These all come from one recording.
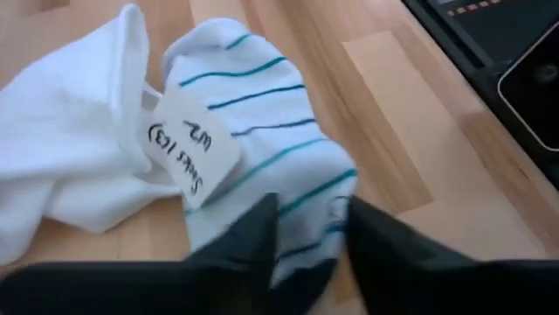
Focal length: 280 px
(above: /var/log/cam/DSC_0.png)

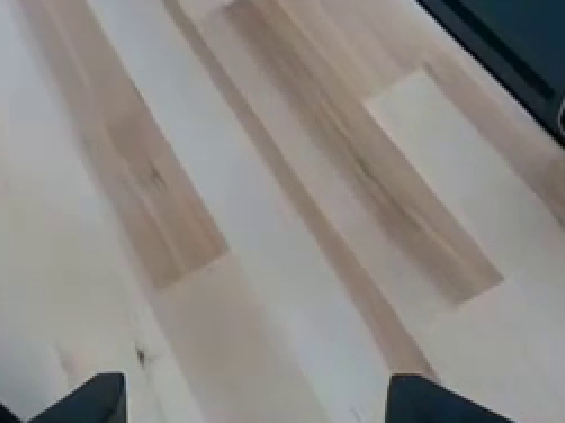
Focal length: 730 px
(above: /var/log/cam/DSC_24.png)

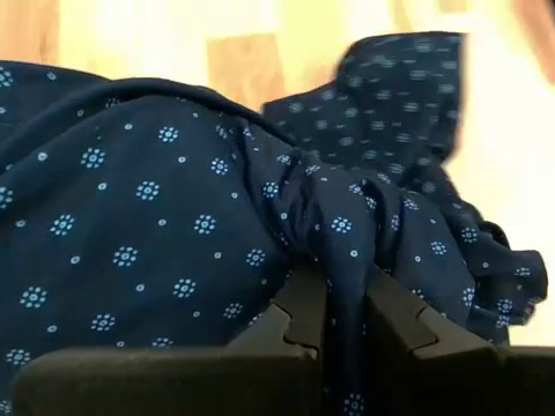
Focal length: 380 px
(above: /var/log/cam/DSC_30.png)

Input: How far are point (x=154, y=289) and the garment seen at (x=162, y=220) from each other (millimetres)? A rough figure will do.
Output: 20
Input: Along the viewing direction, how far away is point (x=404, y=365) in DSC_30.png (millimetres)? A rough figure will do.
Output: 55
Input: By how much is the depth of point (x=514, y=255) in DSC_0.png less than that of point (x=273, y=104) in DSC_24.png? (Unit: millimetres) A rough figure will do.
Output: 247
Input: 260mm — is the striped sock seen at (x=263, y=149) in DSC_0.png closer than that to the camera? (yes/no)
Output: Yes.
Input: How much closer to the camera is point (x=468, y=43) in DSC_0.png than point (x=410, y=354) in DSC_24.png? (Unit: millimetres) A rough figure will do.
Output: 115
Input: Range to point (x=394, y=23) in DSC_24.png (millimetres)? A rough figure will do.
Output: 375
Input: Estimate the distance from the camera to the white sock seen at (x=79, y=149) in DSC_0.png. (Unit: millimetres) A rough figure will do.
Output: 115
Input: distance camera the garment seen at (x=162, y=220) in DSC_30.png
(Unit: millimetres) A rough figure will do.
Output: 110
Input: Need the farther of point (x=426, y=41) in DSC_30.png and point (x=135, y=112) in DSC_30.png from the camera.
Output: point (x=426, y=41) in DSC_30.png
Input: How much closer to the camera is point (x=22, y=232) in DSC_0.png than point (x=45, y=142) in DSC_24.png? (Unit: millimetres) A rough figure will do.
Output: 261
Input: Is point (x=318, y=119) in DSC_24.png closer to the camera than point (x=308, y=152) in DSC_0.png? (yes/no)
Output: No.
